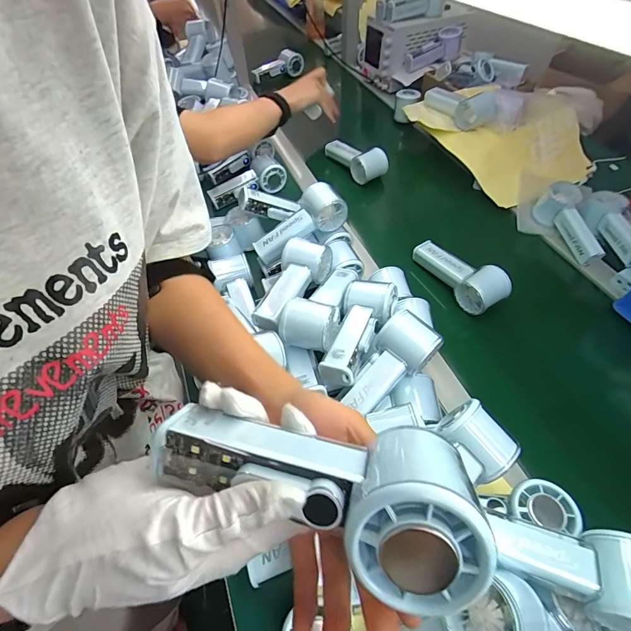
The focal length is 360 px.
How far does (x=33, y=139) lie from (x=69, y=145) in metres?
0.016

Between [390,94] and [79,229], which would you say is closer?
[79,229]

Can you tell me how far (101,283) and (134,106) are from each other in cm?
10.3

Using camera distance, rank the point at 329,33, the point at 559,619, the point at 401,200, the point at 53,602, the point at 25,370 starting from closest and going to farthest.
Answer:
the point at 53,602
the point at 25,370
the point at 559,619
the point at 401,200
the point at 329,33

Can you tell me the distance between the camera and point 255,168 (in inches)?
28.77

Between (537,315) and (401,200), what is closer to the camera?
(537,315)

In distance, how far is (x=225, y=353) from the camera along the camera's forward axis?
277mm

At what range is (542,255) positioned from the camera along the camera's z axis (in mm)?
663

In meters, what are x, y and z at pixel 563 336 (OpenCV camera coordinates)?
(0.487, 0.042, 0.712)

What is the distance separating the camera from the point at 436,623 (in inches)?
10.58

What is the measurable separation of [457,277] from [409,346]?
19.9 centimetres

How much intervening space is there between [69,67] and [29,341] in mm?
124

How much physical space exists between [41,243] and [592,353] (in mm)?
823

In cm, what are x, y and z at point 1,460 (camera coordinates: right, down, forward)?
(-13.6, 6.3, 15.7)

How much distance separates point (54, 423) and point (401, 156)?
3.000ft

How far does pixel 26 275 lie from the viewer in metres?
0.160

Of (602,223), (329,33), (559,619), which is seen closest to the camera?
(559,619)

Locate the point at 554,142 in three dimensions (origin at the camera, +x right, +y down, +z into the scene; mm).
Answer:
(462, -335, 701)

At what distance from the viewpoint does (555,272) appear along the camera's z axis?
650 millimetres

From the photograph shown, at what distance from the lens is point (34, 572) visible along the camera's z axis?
14.1 centimetres

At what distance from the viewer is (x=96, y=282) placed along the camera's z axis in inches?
7.01

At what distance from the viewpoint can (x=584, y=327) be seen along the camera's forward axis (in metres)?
0.638

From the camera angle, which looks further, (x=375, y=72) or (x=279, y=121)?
(x=375, y=72)
